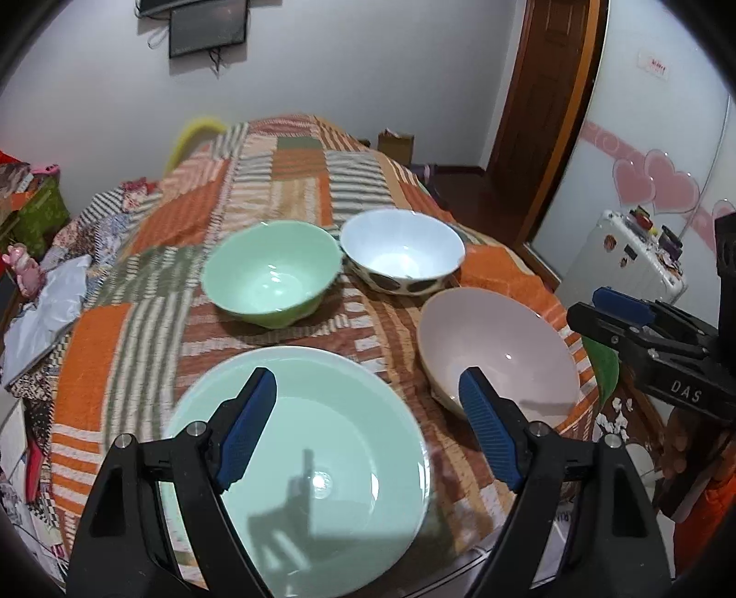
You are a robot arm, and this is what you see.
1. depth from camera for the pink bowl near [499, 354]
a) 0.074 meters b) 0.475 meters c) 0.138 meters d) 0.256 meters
d
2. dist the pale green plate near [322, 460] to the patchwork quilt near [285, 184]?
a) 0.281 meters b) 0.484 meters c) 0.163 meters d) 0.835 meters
b
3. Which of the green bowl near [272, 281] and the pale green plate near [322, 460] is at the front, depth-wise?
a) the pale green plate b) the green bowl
a
